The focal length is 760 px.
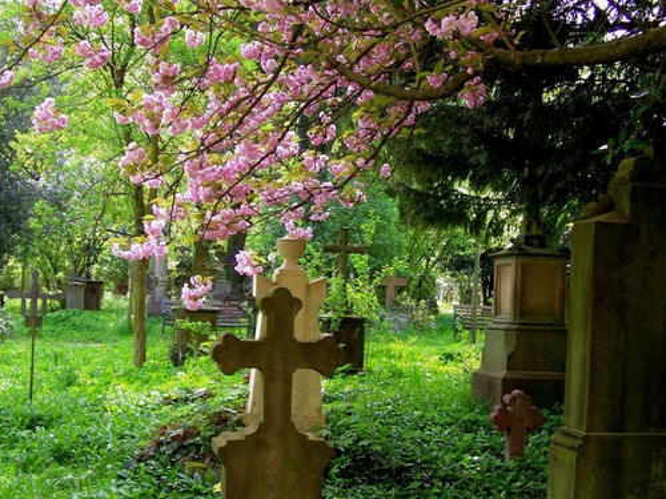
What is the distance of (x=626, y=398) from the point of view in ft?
12.4

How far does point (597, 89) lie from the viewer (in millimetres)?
7157

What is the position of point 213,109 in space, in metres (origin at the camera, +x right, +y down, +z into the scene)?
(-0.86, -1.01, 5.46)

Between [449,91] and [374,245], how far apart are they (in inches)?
738

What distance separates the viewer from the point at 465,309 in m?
24.4

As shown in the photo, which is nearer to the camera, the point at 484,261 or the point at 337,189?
the point at 337,189

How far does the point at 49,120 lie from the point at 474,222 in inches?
227

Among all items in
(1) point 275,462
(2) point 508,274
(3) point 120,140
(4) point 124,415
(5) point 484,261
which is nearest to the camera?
(1) point 275,462

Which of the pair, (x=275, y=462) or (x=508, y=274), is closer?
(x=275, y=462)

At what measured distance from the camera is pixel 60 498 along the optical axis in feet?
16.5

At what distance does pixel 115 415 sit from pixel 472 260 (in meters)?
24.0

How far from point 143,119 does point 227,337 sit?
2141 mm

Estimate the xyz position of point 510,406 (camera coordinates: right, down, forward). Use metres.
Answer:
(1.40, 1.24, 6.05)

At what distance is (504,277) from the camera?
9.39m

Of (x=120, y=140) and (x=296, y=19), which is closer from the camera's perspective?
(x=296, y=19)

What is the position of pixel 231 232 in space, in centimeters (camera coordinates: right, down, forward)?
(-79, -13, 585)

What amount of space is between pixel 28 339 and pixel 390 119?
13.7 meters

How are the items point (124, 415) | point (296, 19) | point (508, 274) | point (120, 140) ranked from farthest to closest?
point (120, 140)
point (508, 274)
point (124, 415)
point (296, 19)

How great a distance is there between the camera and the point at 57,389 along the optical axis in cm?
969

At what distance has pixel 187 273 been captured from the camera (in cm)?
2211

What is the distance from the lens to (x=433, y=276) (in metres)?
29.0

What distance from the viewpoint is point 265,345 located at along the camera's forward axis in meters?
3.32

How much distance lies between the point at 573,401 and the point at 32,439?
5.01 metres
